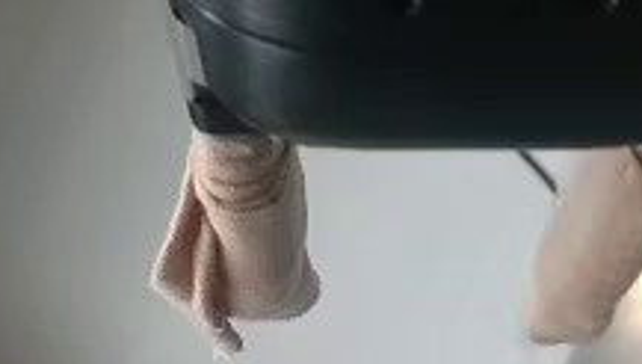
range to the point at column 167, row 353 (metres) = 1.40
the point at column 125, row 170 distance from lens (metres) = 1.57
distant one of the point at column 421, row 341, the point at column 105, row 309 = point at column 105, row 309
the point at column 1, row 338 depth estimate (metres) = 1.59
